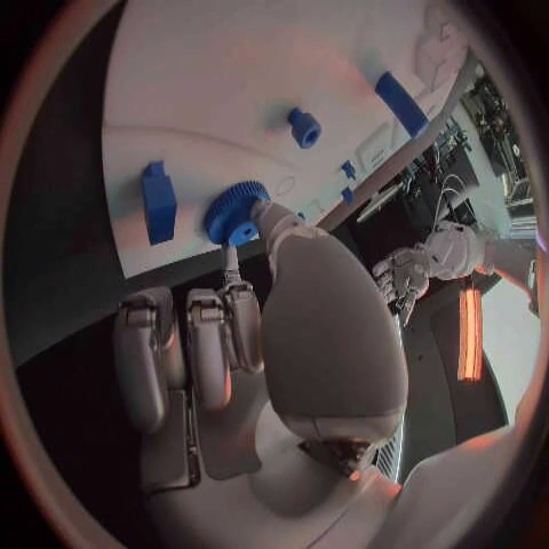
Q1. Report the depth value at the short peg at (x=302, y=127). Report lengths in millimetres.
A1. 59 millimetres

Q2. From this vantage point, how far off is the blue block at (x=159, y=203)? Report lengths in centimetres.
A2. 5.0 centimetres

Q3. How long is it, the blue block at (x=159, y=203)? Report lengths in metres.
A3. 0.031 metres

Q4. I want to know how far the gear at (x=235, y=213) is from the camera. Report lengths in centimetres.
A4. 12.0 centimetres

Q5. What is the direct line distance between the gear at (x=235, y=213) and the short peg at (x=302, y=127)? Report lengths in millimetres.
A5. 76 millimetres

